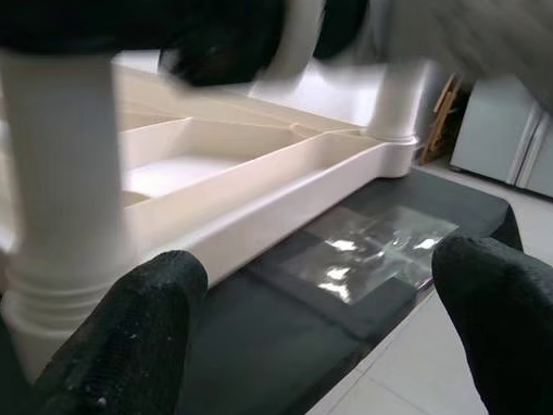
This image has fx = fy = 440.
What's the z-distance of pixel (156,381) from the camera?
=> 0.070 m
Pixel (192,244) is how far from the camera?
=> 0.264 m
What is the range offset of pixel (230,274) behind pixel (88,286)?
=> 0.105 m
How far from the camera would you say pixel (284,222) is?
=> 0.343 m
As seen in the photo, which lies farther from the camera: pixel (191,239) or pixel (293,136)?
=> pixel (293,136)
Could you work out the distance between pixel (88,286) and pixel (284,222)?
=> 0.174 m
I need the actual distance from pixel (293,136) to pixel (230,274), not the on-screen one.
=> 0.222 m
